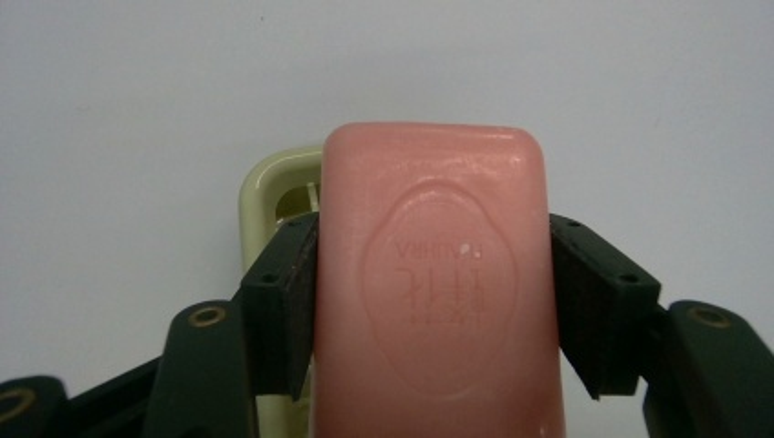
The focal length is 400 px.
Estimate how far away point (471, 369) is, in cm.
7.0
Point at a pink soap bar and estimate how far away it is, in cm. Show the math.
Location: (437, 344)
Opposite edges: (318, 280), (552, 280)
Size in the image = 552 - 318 = 234 px
Physical size ≈ 4.5 cm
Distance = focal length × physical size / size in the image = 400 × 4.5 / 234 = 7.7 cm
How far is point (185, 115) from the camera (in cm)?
18.3
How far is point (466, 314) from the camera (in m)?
0.072
